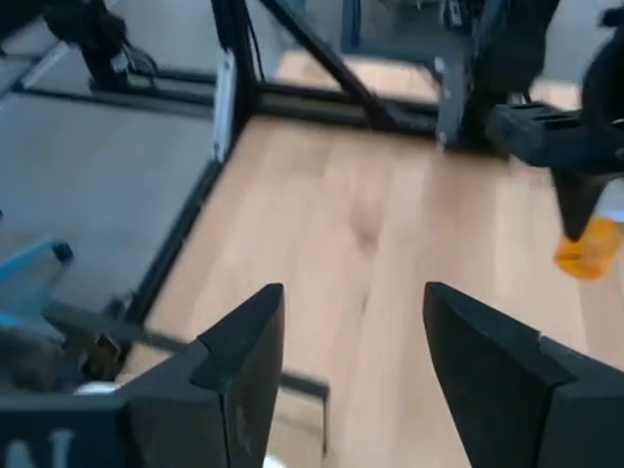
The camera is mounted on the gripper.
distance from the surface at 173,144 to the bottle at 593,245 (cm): 181
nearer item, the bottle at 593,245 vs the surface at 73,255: bottle at 593,245
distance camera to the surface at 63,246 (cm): 150
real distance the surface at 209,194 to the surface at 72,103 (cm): 191
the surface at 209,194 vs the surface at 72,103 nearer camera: surface at 209,194
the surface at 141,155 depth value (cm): 184
